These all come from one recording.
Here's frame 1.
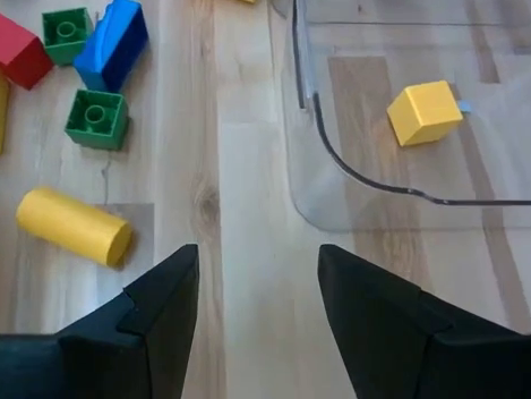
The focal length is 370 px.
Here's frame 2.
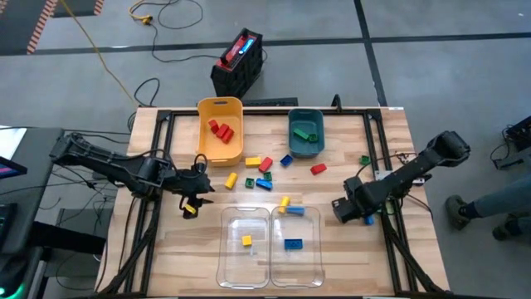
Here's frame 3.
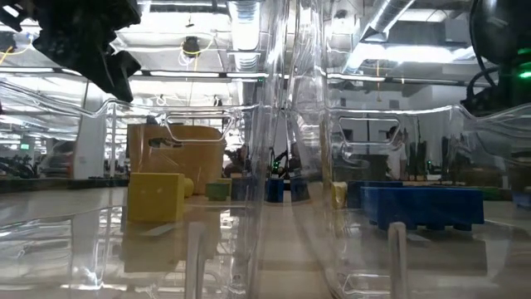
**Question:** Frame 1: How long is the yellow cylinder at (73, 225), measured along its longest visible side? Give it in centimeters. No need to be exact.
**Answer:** 7 centimeters.

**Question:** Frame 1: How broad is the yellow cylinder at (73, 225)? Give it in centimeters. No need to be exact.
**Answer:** 3 centimeters.

